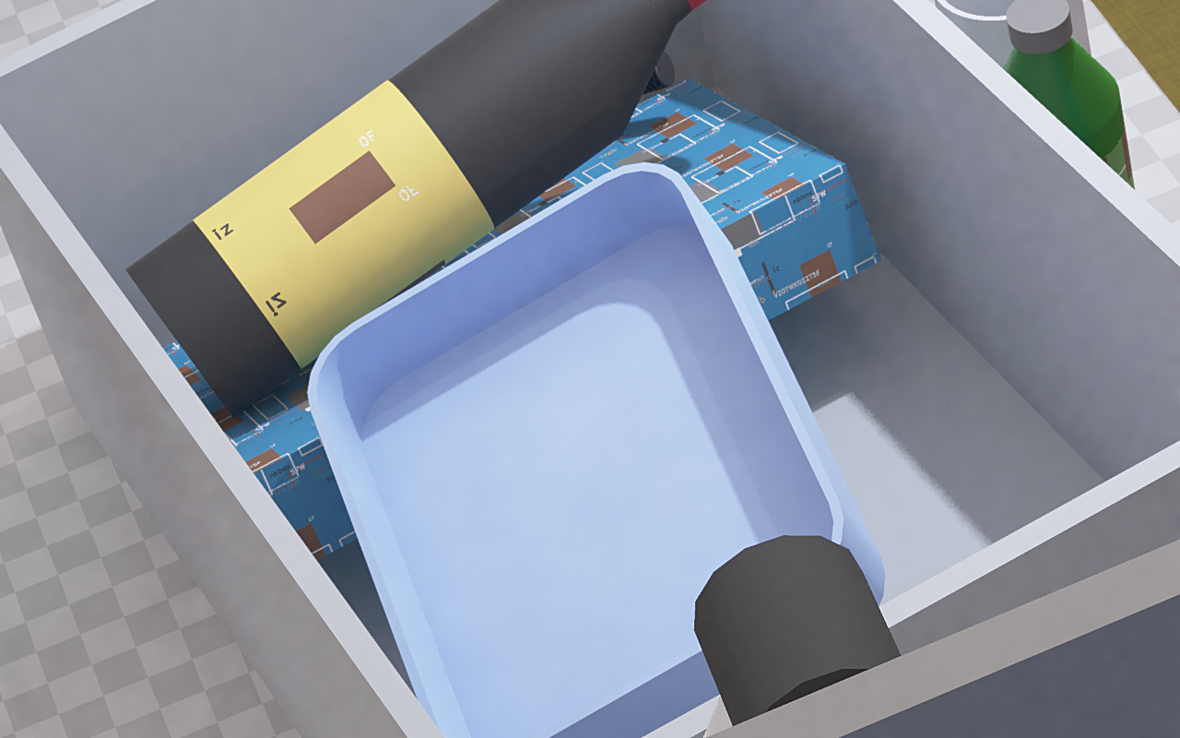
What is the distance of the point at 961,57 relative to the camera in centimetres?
188.5

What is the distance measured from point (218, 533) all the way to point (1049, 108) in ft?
1.447

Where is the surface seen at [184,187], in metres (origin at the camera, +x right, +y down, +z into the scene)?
(-0.207, -0.092, 2.116)

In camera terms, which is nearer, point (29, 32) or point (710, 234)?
point (710, 234)

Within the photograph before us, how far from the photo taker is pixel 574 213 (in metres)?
1.904

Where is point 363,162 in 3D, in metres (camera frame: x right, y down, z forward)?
(-0.107, -0.097, 1.958)

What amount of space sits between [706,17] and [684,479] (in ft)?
1.421

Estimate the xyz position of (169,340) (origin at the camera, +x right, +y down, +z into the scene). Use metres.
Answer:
(-0.220, -0.015, 2.167)

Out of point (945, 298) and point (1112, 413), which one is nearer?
point (1112, 413)

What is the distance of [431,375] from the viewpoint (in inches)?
76.38

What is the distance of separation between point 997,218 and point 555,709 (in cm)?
32.8

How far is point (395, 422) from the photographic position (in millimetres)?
1935

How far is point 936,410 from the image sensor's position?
2.036 metres

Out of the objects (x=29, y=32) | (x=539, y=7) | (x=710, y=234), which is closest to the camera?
(x=710, y=234)

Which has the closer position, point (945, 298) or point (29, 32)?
point (945, 298)

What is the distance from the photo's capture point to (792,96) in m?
2.135

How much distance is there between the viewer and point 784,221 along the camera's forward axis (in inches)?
78.78

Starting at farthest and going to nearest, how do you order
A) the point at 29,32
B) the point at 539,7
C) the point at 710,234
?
the point at 29,32 → the point at 539,7 → the point at 710,234

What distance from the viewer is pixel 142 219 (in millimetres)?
2114

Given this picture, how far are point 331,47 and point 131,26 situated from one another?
11.5 centimetres

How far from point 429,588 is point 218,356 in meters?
0.165

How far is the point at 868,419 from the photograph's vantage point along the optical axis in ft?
6.698

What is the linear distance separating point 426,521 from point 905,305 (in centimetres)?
32.4
